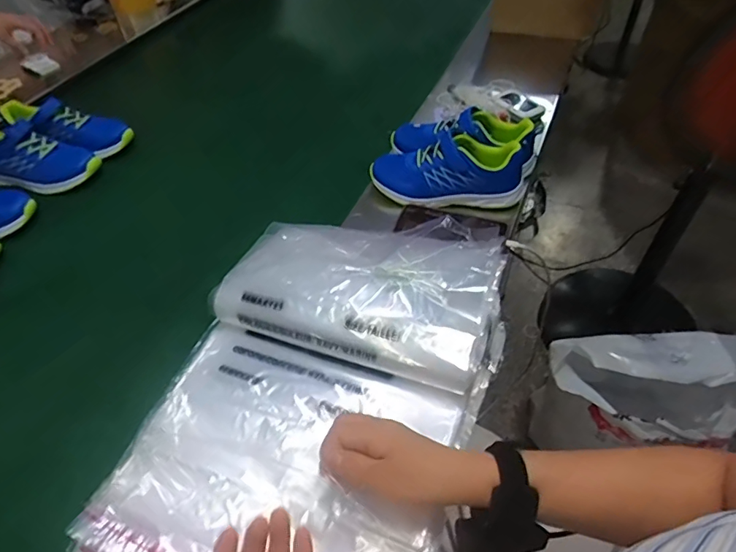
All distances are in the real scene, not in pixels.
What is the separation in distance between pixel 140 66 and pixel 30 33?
0.37 meters

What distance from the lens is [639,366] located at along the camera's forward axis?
956 millimetres

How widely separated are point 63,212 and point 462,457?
77.2 cm

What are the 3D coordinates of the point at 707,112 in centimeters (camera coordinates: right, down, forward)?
(54.6, -26.2, 80.1)

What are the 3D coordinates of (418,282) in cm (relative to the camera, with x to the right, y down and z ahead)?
(5.2, 0.7, 51.3)

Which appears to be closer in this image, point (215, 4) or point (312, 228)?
point (312, 228)

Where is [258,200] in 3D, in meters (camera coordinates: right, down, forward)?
(-0.184, -0.127, 0.839)

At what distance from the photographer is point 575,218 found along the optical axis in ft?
5.35

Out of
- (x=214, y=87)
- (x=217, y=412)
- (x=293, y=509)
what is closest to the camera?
(x=293, y=509)

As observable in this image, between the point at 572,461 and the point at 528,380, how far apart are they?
932 mm

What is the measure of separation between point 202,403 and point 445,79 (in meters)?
0.79

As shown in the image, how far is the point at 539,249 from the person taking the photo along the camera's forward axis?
161.6 centimetres

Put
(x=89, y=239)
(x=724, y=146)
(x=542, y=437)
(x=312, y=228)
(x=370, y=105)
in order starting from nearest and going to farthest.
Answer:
(x=312, y=228), (x=89, y=239), (x=724, y=146), (x=542, y=437), (x=370, y=105)

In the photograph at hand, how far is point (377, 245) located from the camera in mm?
578

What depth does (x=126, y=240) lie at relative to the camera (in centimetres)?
79.5

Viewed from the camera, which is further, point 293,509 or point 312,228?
point 312,228

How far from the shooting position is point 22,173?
85.9cm

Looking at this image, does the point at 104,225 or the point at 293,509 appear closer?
the point at 293,509

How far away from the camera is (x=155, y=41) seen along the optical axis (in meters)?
1.51

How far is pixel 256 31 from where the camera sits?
1775 mm

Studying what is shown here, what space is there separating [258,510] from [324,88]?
117.5 centimetres

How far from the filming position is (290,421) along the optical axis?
1.599 ft

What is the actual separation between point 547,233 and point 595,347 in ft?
2.13
